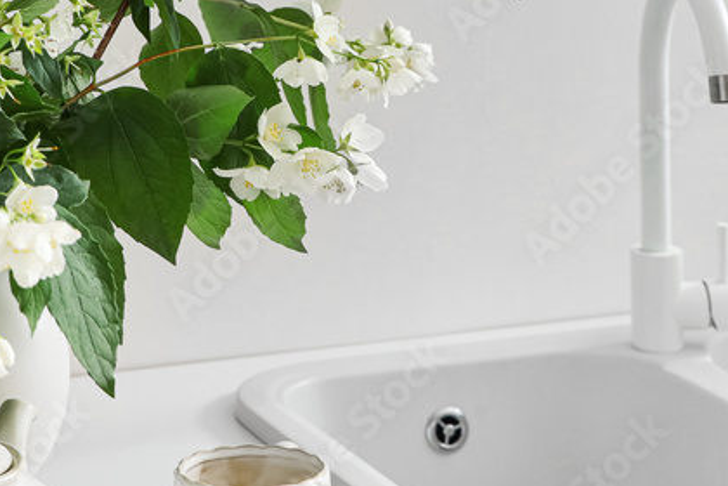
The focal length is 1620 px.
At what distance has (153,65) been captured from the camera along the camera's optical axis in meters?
0.96

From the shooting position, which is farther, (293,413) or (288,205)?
(293,413)

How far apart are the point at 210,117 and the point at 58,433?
0.42 meters

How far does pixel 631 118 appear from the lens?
160 cm

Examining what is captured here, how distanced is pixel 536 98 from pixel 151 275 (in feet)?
1.34

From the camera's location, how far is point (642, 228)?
147 cm

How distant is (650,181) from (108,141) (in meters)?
0.70

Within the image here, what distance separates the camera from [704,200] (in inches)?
64.5

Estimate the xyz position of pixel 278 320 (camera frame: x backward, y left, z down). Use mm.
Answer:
(-1535, 81, 73)

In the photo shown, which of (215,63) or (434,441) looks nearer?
(215,63)

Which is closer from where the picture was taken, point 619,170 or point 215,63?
point 215,63

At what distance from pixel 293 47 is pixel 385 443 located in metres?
0.59

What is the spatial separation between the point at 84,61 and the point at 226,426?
50 cm

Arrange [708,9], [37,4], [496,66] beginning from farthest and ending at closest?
[496,66] → [708,9] → [37,4]

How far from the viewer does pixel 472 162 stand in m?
1.56

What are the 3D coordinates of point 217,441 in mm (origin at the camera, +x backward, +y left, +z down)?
(-1306, 117, 159)

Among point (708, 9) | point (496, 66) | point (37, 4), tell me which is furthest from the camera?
point (496, 66)

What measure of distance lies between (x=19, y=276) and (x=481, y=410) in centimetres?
84

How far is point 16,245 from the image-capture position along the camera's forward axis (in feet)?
2.25

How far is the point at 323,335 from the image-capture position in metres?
1.55

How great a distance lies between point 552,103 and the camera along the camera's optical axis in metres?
1.57

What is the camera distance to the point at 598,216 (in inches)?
63.3

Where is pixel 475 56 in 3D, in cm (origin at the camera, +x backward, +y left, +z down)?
(-154, -11, -18)
